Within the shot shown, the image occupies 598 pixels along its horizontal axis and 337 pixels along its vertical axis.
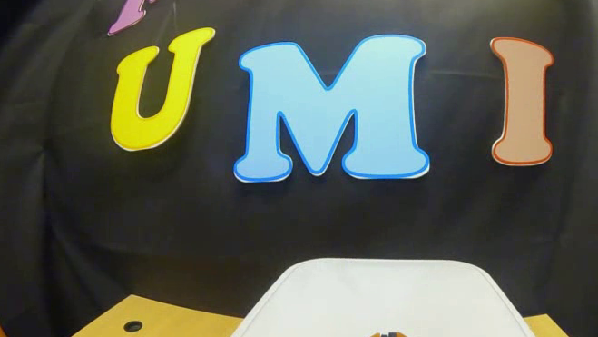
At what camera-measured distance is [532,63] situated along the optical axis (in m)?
0.388

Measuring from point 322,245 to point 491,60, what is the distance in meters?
0.504

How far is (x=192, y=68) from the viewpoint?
0.548 metres

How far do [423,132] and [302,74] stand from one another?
23.9 centimetres

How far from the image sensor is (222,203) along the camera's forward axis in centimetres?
54.5

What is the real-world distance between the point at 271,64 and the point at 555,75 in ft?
1.825

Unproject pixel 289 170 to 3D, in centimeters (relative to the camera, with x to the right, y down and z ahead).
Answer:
(-1.7, 0.3, 49.9)

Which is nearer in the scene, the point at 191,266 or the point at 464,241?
the point at 464,241

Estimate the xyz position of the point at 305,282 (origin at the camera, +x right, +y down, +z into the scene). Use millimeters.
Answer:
(1, 112, 236)

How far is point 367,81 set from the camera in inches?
18.01

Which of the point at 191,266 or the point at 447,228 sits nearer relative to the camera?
the point at 447,228

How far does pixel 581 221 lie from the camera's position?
14.57 inches

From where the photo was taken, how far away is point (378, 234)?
477 millimetres

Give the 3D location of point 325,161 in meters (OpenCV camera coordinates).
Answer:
(0.043, -0.014, 0.479)

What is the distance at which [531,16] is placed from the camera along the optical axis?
385 mm

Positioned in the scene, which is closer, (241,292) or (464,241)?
(464,241)

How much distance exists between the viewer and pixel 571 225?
38.6cm

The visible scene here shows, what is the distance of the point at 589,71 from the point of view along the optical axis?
0.347 metres

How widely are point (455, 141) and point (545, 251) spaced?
34.4 centimetres

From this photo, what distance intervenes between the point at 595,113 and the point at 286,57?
0.640 m

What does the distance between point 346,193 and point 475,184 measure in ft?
0.769
